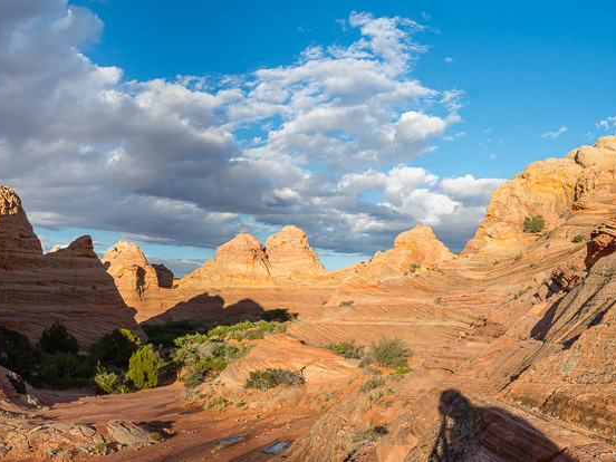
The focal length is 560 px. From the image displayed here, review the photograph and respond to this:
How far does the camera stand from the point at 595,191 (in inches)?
1614

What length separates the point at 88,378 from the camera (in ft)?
103

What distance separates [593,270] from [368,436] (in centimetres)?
685

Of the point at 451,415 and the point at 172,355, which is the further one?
the point at 172,355

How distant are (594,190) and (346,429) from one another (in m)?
36.2

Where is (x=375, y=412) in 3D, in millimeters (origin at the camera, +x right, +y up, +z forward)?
(1383, -4121, 13390)

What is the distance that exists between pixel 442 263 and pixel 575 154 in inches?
897

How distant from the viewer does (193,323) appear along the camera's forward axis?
225 ft

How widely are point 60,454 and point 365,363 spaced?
11.2 m

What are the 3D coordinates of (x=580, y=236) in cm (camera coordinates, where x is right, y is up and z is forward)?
(1202, -24, 2951)

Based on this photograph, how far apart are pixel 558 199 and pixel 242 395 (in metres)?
39.6

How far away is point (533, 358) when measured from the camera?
11.6m

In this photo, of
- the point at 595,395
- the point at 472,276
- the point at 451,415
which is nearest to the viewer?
the point at 595,395

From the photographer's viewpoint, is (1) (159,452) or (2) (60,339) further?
(2) (60,339)

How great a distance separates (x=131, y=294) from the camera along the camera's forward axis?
246 feet

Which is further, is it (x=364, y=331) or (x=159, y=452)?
(x=364, y=331)

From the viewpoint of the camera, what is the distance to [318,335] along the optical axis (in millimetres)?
27728

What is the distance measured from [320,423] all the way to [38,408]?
45.4ft

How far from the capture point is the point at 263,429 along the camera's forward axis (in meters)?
18.0

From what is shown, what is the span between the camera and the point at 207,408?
2266 cm

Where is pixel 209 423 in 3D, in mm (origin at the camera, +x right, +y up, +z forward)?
(-3635, -6969, 19893)

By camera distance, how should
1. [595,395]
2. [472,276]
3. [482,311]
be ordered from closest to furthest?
[595,395]
[482,311]
[472,276]

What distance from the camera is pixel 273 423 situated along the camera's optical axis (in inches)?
734
